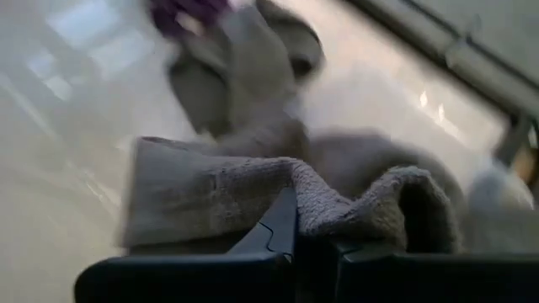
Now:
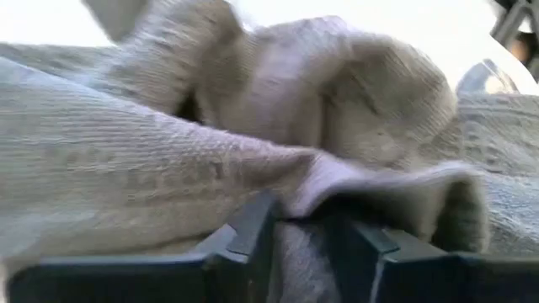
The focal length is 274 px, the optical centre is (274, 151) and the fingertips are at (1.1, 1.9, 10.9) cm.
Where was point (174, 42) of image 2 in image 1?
[264, 140]
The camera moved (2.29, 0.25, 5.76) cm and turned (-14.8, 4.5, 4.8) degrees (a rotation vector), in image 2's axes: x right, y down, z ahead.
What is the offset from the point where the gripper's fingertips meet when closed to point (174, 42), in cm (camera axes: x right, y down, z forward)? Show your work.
Same point in image 1: (264, 140)
Lens distortion: small
With the camera's turn undone = (264, 140) rotated by (14.8, -4.5, -4.8) degrees = (237, 68)
Shift in x = 237 − 174 = 63 px
Pixels from centre = 237 − 274 = -37 px
Depth = (focal length × move right − pixels from centre × move ahead) / shift = (274 × 2.29 − (-37) × 5.76) / 63 = (627.46 − (-213.12)) / 63 = 840.58 / 63 = 13.3 cm
Right of the camera = (x − centre x) × depth / focal length = (174 − 274) × 13.3 / 274 = -4.9 cm
Down from the camera = (y − centre y) × depth / focal length = (42 − 151) × 13.3 / 274 = -5.3 cm
From the fingertips = (right, down, depth) − fingertips = (-4.9, -5.3, 13.3) − (1.1, 1.9, 10.9) = (-6.0, -7.2, 2.4) cm
If I closed now, would that point be between the fingertips? no
